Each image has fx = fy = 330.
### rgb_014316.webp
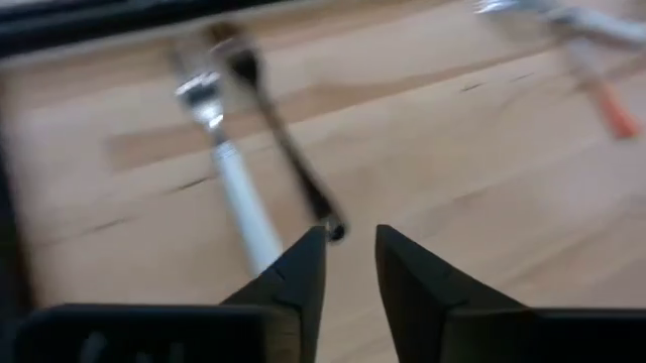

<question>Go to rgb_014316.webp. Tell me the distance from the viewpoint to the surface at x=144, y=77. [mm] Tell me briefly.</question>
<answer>216 millimeters, roughly.</answer>
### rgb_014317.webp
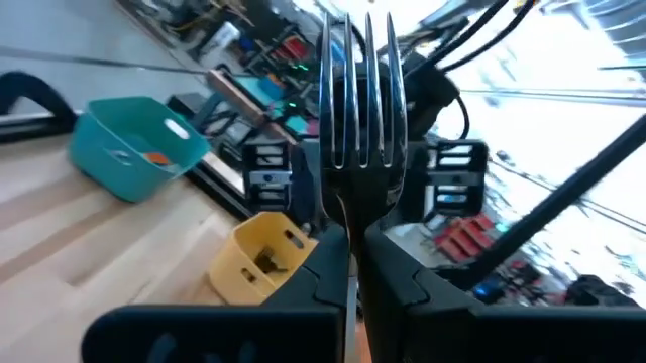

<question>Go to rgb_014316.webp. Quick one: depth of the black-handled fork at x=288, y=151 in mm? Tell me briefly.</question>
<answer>It's 220 millimeters away.</answer>
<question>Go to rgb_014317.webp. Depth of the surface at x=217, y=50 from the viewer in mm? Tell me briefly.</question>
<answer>4527 millimeters or so.</answer>
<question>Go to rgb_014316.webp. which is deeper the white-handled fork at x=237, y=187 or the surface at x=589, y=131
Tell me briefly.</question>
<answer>The surface at x=589, y=131, by depth.</answer>
